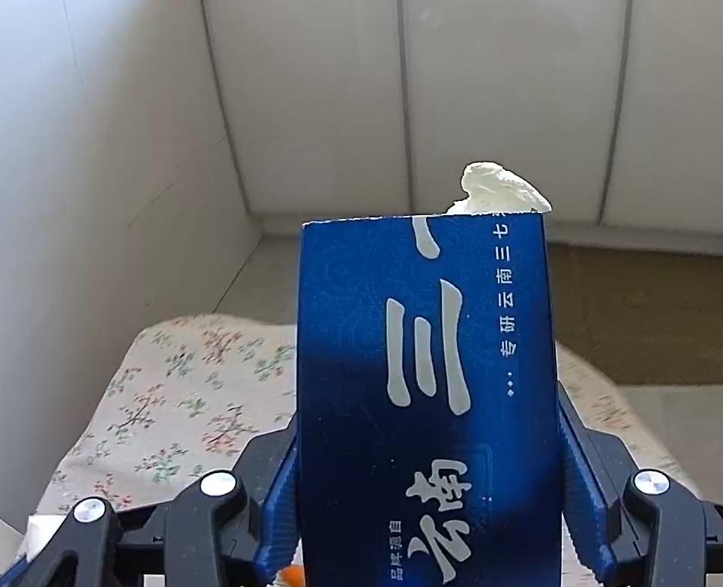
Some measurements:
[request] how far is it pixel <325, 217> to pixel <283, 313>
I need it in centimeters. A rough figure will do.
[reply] 25 cm
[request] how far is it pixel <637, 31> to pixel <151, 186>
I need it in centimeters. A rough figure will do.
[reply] 89 cm
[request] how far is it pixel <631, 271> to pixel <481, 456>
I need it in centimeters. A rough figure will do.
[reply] 96 cm
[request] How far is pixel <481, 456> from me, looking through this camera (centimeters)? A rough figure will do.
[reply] 9 cm
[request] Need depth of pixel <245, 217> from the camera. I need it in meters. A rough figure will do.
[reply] 1.07 m
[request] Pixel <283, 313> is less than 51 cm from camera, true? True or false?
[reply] False
